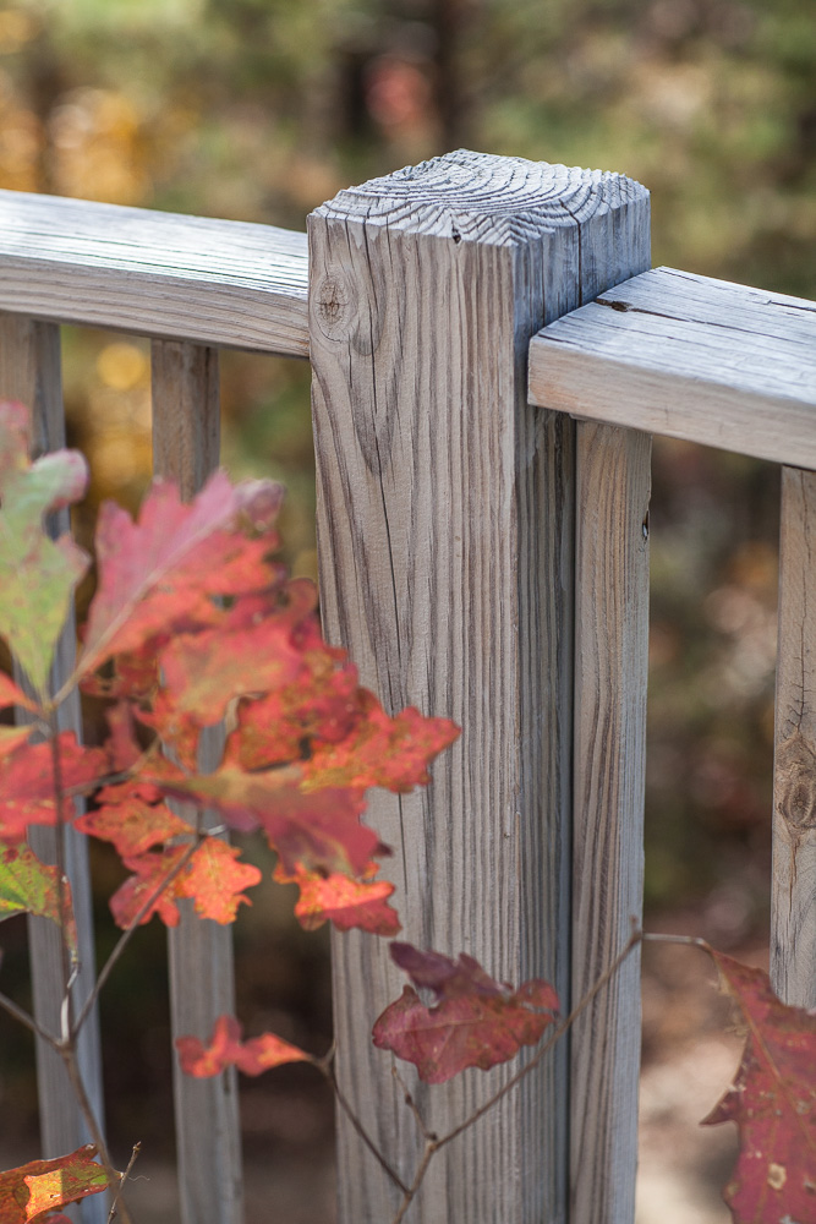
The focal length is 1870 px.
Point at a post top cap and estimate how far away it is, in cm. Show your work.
Location: (482, 196)
Opposite edges: (316, 211), (646, 191)
Apparent size = √((646 − 316)² + (211 − 191)²) = 331 px
Real size ≈ 12.1 cm
Distance = focal length × real size ÷ apparent size = 1870 × 12.1 ÷ 331 = 68.4 cm
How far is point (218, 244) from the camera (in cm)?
76.2
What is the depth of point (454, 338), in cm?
67.7
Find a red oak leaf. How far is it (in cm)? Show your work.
Location: (288, 817)
Opposite edges: (151, 772), (383, 851)
Apparent size = √((383 − 151)² + (851 − 772)²) = 245 px
Real size ≈ 7.1 cm
Distance = focal length × real size ÷ apparent size = 1870 × 7.1 ÷ 245 = 54.2 cm
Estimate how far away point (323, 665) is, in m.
0.584
